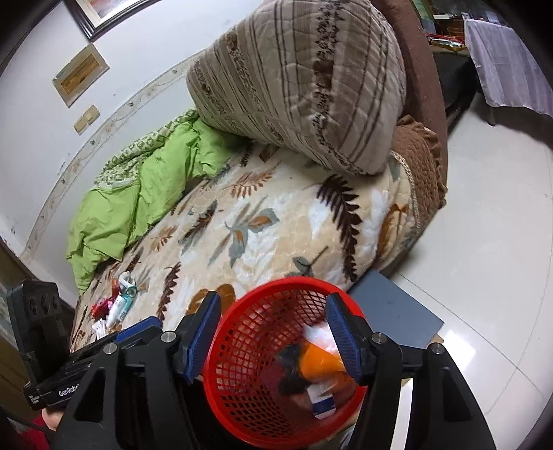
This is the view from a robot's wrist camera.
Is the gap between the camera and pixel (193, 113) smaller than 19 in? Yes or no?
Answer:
no
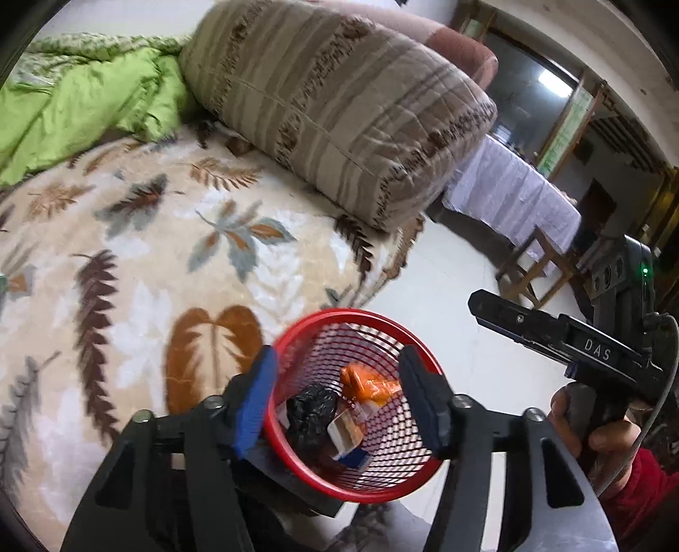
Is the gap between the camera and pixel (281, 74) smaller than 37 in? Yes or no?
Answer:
yes
